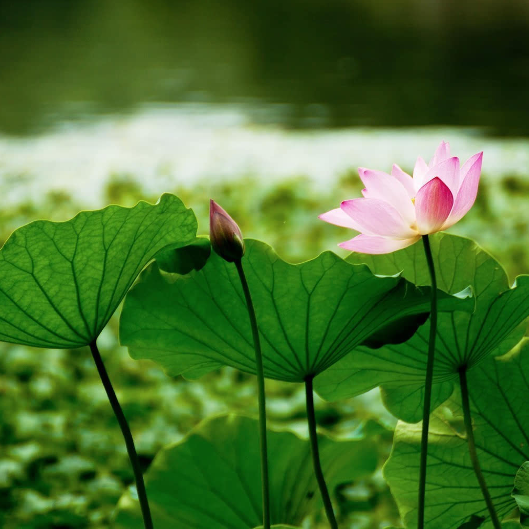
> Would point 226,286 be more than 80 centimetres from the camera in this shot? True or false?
true
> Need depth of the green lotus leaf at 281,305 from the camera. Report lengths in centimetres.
161
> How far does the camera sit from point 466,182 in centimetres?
153
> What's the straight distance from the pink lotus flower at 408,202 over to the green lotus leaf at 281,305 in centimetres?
22
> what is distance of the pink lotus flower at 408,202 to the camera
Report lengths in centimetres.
153
